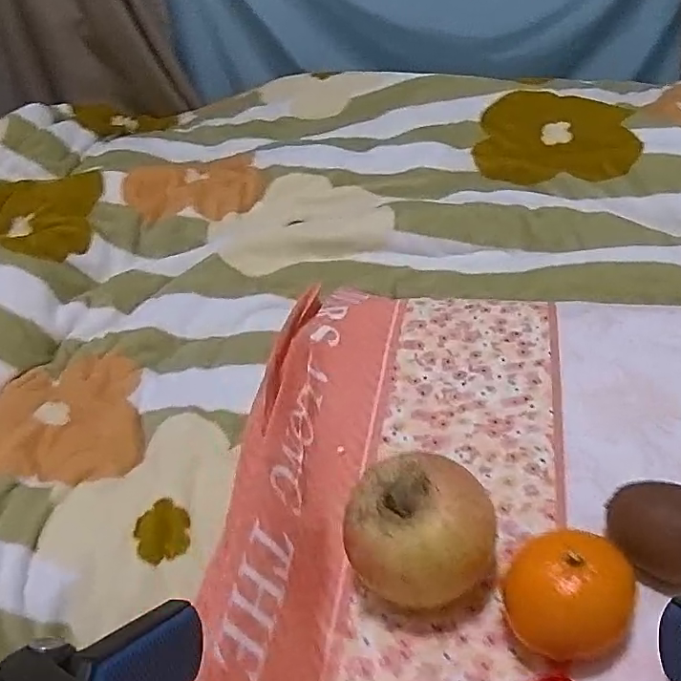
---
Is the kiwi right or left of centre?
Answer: right
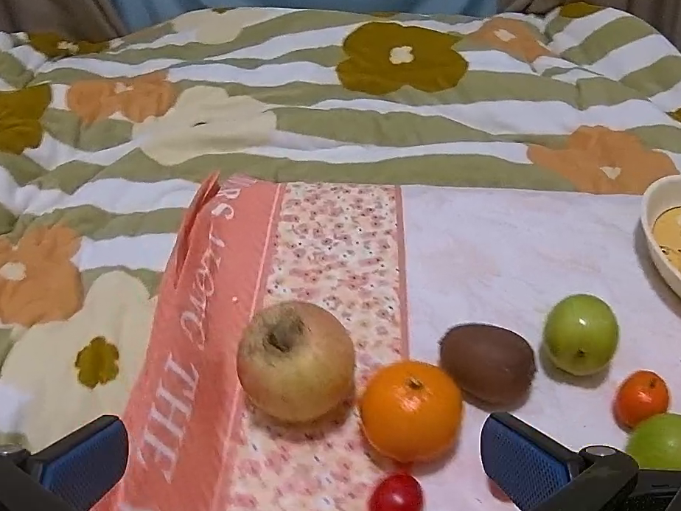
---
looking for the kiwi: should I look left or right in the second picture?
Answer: right
